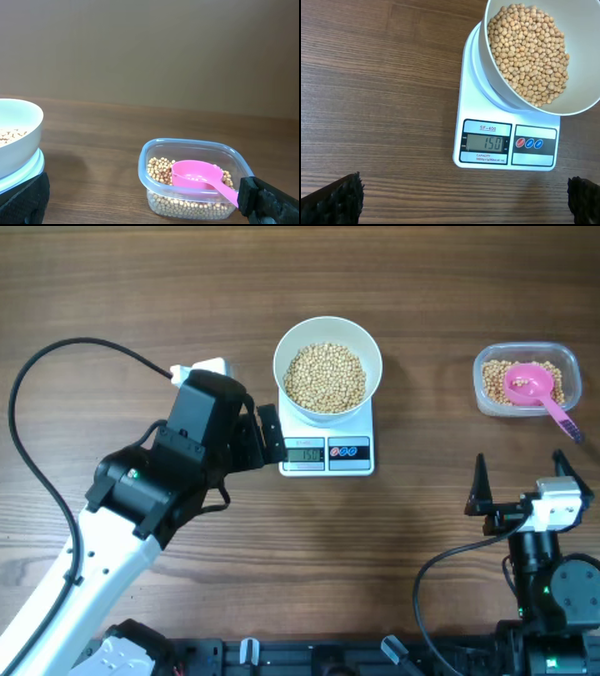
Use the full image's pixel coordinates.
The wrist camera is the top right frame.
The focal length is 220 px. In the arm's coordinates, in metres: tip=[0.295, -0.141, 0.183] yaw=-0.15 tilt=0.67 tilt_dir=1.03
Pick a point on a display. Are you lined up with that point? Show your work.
Display: at (484, 143)
Spot straight below the gripper: (425, 158)
Offset right in the image ≈ 0.073 m
Offset up in the image ≈ 0.020 m
Image right, in the arm's axes = (cos(yaw), sin(yaw)) = (cos(-0.15), sin(-0.15)) = (0.989, -0.149)
Image up, in the arm's axes = (-sin(yaw), cos(yaw)) = (0.149, 0.989)
Move = offset right × image right + offset up × image up = 0.073 × (0.989, -0.149) + 0.020 × (0.149, 0.989) = (0.075, 0.009) m
Target = tip + move = (0.295, -0.141) + (0.075, 0.009) = (0.370, -0.132) m
Distance to move = √(0.075² + 0.009²) = 0.076 m
Lined up (within 0.02 m)? 0.076 ≥ 0.02, so no
